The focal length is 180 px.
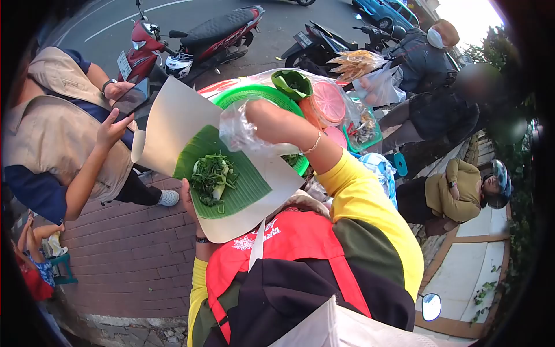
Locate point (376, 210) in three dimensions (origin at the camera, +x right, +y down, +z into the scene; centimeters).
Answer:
(15.8, 5.9, 23.8)

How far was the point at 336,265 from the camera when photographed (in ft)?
0.608

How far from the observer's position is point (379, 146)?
984mm

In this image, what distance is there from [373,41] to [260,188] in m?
2.657

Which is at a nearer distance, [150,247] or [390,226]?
[390,226]

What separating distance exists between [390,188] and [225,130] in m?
0.557

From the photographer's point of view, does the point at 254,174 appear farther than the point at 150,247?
No

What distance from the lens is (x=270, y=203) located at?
0.380 meters

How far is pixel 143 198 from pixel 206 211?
30.34 inches

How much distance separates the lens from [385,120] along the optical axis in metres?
1.496

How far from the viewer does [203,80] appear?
151.6cm

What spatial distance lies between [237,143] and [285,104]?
372 mm

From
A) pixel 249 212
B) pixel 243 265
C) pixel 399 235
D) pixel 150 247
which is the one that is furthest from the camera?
pixel 150 247

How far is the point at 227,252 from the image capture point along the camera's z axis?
10.78 inches

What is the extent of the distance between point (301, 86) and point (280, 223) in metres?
0.551

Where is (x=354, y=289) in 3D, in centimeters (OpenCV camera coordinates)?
(8.9, 13.0, 14.9)

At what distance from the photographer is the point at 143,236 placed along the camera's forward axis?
1091 mm

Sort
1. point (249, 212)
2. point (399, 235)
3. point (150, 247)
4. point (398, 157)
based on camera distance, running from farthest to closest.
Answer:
point (398, 157)
point (150, 247)
point (249, 212)
point (399, 235)

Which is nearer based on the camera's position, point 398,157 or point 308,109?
point 308,109

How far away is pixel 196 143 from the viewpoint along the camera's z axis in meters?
0.368

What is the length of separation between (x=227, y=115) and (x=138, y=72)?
1124 mm

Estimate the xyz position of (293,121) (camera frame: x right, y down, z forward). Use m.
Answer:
(0.032, -0.083, 0.280)

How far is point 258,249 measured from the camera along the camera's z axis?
0.926 ft
